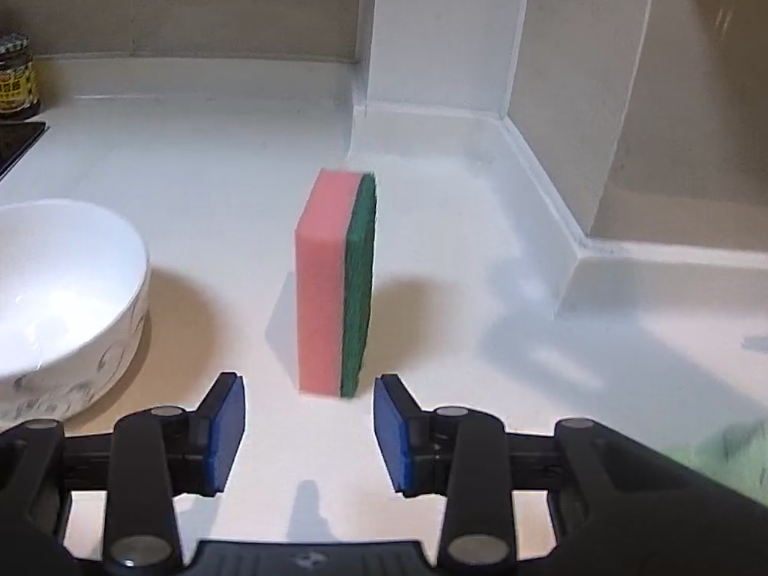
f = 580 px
please estimate depth for the white bowl near (18, 313)
I need it in cm. No need to be exact. Digits only.
35
How about the sponge near (336, 230), does it exceed 8 cm across?
Nope.
How much distance separates the camera from the sponge near (336, 230) (cm)? No need to be exact. Digits only.
29
How much length does the sponge near (336, 230) have (cm)? No need to be exact. Digits only.
14
